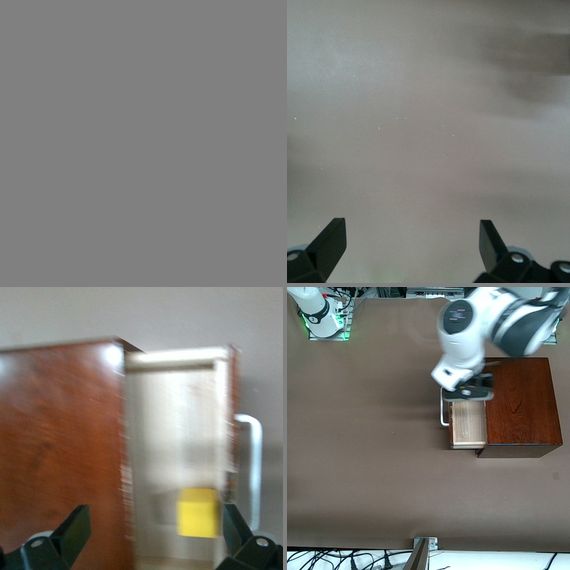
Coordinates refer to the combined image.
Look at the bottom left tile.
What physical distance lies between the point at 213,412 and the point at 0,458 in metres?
0.284

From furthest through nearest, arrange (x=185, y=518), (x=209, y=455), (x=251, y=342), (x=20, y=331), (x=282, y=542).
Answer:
(x=20, y=331) → (x=282, y=542) → (x=251, y=342) → (x=209, y=455) → (x=185, y=518)

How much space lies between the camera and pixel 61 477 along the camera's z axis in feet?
0.961

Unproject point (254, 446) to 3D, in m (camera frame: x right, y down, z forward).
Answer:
(0.215, 0.035, 0.415)

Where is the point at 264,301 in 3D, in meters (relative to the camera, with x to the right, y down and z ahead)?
(0.212, -0.220, 0.376)

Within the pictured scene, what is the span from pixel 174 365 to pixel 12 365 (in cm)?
19.5

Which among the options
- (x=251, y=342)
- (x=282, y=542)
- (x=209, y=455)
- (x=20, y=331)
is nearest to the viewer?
(x=209, y=455)

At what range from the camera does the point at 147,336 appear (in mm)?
445

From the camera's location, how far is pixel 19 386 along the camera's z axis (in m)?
0.289

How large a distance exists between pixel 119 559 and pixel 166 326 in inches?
15.48

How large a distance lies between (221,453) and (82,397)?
0.558 feet

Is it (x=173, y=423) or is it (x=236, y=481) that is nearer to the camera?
(x=173, y=423)

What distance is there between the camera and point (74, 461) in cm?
28.4

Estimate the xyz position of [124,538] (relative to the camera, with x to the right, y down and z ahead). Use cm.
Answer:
(-2.1, 13.5, 28.2)

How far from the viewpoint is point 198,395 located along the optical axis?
0.284m

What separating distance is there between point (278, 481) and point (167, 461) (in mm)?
255

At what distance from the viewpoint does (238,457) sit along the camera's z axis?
42.7 cm

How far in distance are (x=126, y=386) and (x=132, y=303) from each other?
25.0cm

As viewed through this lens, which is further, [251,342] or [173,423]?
[251,342]

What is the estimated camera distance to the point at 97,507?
286 millimetres

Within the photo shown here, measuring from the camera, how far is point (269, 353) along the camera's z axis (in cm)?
38.5

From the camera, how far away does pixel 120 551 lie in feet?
0.941

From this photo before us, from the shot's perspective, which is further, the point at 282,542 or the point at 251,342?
the point at 282,542
